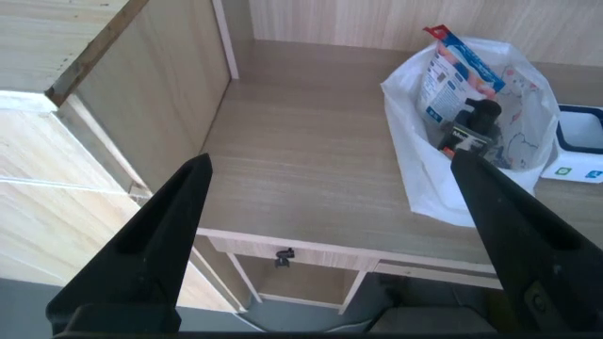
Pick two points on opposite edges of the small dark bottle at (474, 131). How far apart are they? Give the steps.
Physical size ≈ 5.5 cm
Endpoints: (454, 120), (491, 140)
Size in pixels = √((491 − 454)² + (140 − 120)²) = 42 px
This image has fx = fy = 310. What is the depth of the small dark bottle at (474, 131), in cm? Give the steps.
Depth = focal length × physical size ÷ size in pixels = 310 × 5.5 ÷ 42 = 40.6 cm
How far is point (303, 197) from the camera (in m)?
0.48
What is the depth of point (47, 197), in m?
0.40
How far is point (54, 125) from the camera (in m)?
0.27
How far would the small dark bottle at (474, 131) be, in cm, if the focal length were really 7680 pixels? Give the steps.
Depth = focal length × physical size ÷ size in pixels = 7680 × 5.5 ÷ 42 = 1005.7 cm
